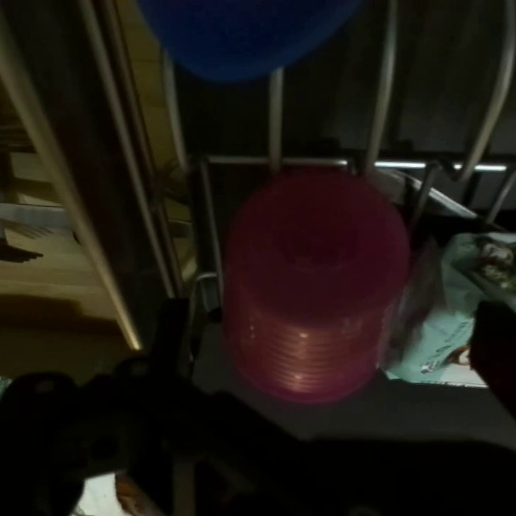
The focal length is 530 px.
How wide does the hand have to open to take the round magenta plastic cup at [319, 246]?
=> around 0.056 meters
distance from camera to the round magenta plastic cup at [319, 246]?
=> around 0.163 meters
